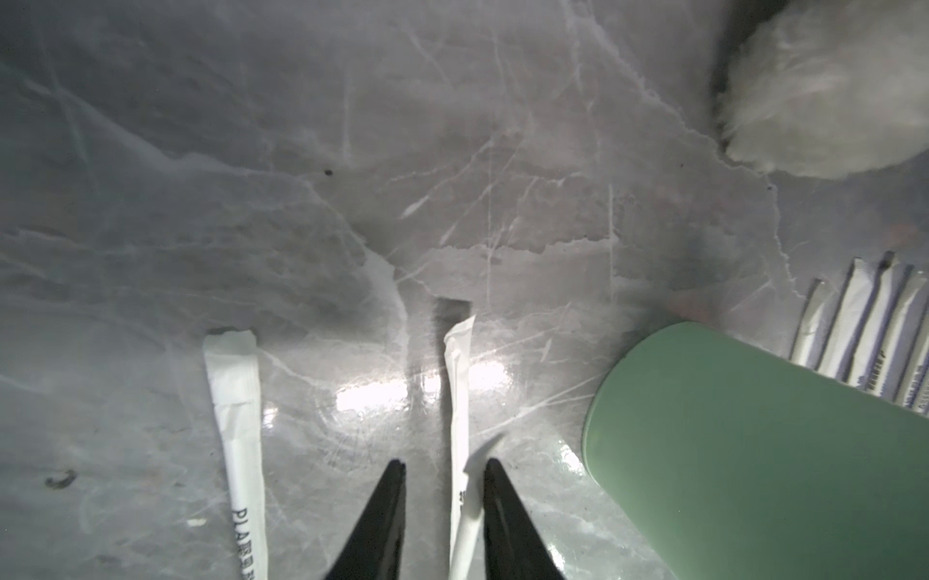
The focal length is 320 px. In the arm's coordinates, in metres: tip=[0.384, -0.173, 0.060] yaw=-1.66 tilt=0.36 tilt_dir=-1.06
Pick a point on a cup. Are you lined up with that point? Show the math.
Cup: at (745, 455)
Going straight down, the gripper lands at: (418, 394)
Gap right in the image ≈ 0.103 m
Gap up in the image ≈ -0.007 m
Image right, in the arm's axes = (cos(yaw), sin(yaw)) = (cos(-1.66), sin(-1.66)) = (-0.089, -0.996)
Image up, in the arm's axes = (-sin(yaw), cos(yaw)) = (0.996, -0.089)
Move = gap right × image right + gap up × image up = 0.103 × (-0.089, -0.996) + (-0.007) × (0.996, -0.089) = (-0.016, -0.102) m
Target = tip + move = (0.384, -0.173) + (-0.016, -0.102) = (0.368, -0.275) m
Distance to move = √((-0.016)² + (-0.102)²) = 0.103 m
Lined up (within 0.02 m)? 0.103 ≥ 0.02, so no
